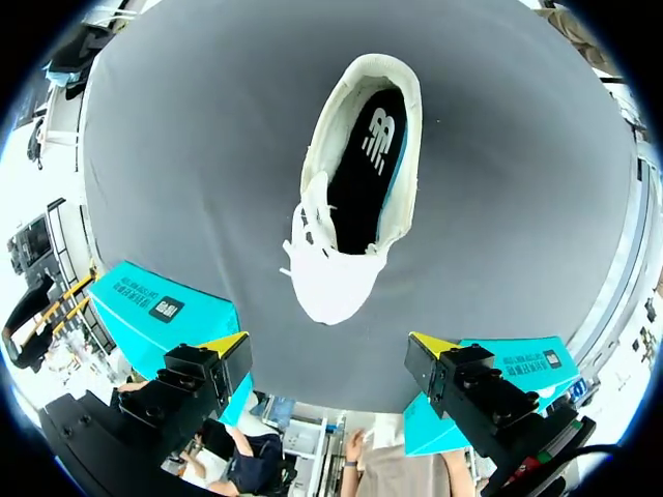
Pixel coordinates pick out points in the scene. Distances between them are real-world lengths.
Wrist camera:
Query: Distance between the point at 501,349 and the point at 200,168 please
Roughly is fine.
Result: Estimated: 58 cm.
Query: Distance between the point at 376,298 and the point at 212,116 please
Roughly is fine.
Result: Estimated: 34 cm.
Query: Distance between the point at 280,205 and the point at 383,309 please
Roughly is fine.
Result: Estimated: 20 cm.
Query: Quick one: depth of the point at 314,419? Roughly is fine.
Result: 214 cm, roughly.
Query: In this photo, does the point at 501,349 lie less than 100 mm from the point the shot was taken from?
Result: Nope
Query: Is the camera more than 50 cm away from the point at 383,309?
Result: Nope
